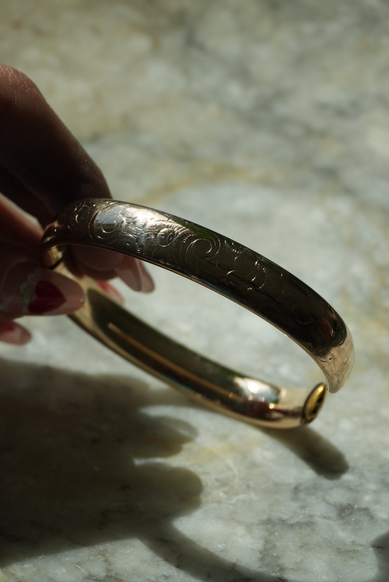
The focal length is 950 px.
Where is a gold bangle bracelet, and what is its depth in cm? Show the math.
Position in the image: (218, 277)
Opposite edges: (55, 222), (339, 387)
Apparent span = sqrt((339 - 55)^2 + (387 - 222)^2) = 328 px
Physical span: about 6.0 cm
Distance = focal length * physical span / apparent span = 950 * 6.0 / 328 = 17.4 cm
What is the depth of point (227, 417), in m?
0.21
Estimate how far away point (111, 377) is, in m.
0.22
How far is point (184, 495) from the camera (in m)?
0.19
